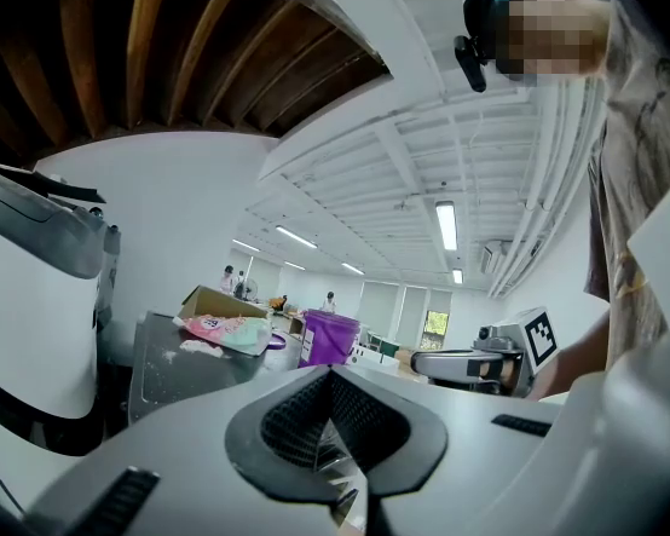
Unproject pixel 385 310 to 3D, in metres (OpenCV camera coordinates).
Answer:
(1.496, 1.251, 5.260)

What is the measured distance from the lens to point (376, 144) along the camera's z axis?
162.0cm

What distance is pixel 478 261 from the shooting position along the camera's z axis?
10.506ft

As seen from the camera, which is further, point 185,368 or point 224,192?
point 224,192

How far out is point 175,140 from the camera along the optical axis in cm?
92.2

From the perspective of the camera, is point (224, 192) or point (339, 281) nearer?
point (224, 192)

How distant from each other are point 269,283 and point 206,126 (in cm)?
484.1

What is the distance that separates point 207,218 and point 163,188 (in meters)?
0.404

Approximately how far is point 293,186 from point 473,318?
5153 millimetres

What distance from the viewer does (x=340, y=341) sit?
0.457 m

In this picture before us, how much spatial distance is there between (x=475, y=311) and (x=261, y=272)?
6.082 m

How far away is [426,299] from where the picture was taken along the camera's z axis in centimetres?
488.2

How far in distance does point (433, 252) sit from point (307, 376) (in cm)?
396.7

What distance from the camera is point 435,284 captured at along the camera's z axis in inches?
195.45

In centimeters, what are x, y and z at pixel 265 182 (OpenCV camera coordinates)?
(-100.0, -126.3, 242.6)

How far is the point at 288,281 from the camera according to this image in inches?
227.16

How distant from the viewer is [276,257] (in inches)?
202.85

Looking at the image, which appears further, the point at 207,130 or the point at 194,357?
the point at 207,130

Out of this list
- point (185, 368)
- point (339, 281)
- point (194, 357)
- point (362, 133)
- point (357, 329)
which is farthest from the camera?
point (339, 281)

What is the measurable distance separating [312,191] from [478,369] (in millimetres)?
2859

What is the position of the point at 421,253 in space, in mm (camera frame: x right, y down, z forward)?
(1858, -318, 3748)

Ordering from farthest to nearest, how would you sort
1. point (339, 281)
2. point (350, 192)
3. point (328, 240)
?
1. point (339, 281)
2. point (328, 240)
3. point (350, 192)

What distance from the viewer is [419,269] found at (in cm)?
474.6
